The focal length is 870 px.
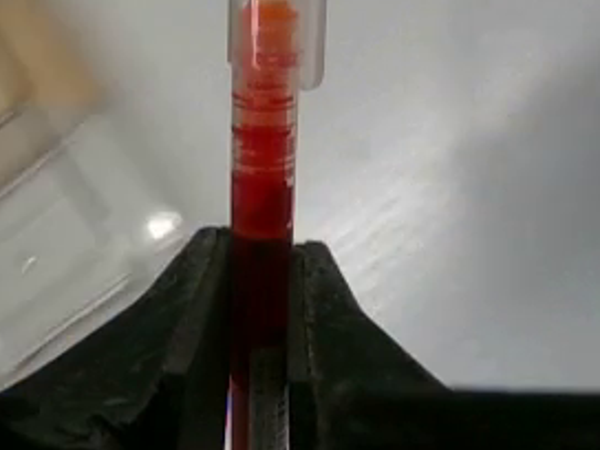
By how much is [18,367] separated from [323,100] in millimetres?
189

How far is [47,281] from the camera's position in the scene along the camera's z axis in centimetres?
39.3

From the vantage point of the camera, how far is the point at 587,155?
0.319 m

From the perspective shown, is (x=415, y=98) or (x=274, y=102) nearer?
(x=274, y=102)

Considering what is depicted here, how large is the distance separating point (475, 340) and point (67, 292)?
180mm

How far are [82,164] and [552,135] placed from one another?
0.654 feet

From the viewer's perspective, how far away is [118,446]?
0.064 m

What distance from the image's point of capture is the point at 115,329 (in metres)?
0.100

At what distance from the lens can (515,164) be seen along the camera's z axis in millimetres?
327

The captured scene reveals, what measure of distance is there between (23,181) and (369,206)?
16.0 centimetres

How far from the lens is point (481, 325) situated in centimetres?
33.8

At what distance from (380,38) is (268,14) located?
0.222 meters

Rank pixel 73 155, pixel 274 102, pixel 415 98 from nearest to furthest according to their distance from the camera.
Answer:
pixel 274 102
pixel 415 98
pixel 73 155

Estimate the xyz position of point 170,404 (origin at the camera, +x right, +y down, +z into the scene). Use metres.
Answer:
(-0.012, 0.017, 0.084)

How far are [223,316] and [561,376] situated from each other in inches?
9.24

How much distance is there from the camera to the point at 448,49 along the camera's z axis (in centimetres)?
32.9

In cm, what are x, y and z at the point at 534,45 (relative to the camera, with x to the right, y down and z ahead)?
(8.8, -6.7, 32.0)

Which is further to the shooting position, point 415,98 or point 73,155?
point 73,155

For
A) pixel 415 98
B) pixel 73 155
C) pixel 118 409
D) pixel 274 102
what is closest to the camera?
pixel 118 409

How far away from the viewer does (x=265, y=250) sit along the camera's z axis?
127 mm

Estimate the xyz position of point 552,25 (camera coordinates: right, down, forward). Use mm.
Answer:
(94, -74, 318)

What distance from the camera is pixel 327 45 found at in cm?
34.4
